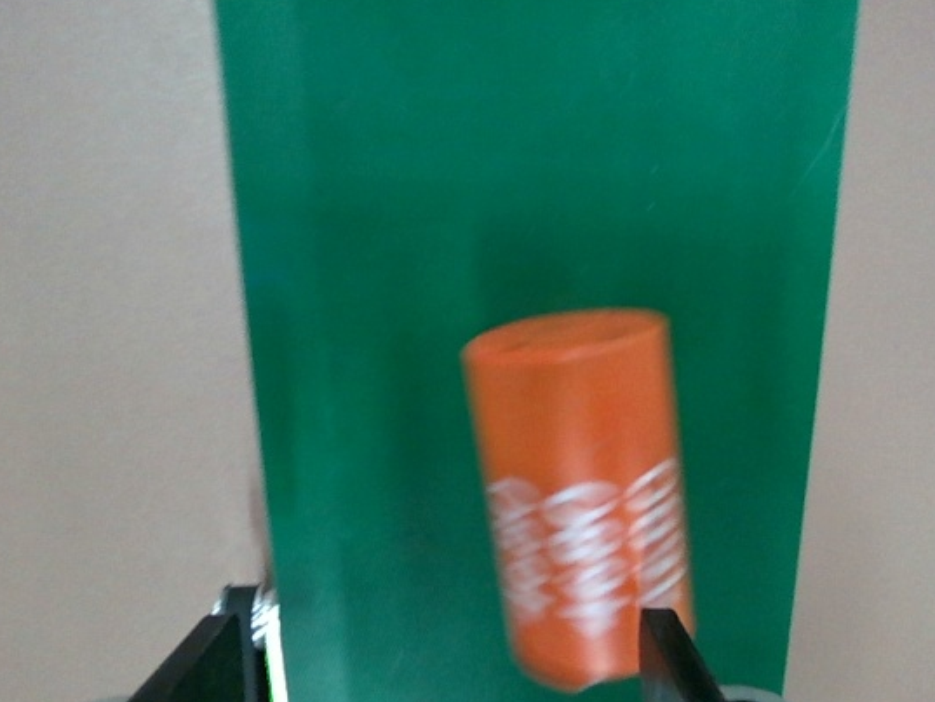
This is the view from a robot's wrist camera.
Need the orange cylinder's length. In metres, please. 0.092
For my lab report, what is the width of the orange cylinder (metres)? 0.049
